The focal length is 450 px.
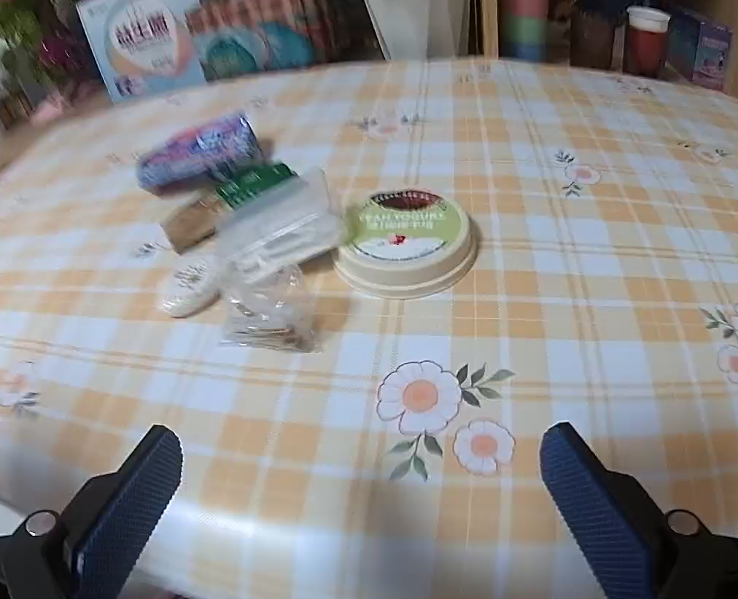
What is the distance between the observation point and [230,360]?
0.231 metres

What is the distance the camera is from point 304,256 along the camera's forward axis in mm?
257

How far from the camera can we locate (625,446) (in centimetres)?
17.0

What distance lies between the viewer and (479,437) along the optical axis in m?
0.186

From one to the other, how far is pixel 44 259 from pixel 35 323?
92 millimetres

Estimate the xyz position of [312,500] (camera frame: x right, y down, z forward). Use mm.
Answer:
(-24, 85, 174)

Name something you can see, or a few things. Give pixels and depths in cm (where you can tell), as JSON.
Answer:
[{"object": "round green-topped lid", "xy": [405, 243], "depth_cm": 25.0}, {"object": "crumpled clear wrapper", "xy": [268, 318]}, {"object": "small white packet", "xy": [192, 285], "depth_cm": 25.5}, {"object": "clear plastic tray", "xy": [282, 227]}, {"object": "blue snack bag", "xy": [200, 151], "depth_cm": 36.5}]

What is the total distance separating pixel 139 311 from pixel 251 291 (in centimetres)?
8.1

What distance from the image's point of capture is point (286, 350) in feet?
0.757

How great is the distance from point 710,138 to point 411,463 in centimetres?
45.0

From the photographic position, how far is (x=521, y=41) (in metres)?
0.514

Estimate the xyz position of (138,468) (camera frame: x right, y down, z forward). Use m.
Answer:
(-0.051, 0.037, 0.085)

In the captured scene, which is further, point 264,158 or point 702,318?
point 264,158

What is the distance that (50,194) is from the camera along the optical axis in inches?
16.86

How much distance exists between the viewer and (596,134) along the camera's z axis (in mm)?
357

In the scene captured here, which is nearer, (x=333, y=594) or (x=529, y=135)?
(x=333, y=594)

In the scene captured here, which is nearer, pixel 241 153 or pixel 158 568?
pixel 158 568

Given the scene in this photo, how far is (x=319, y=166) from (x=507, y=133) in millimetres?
168
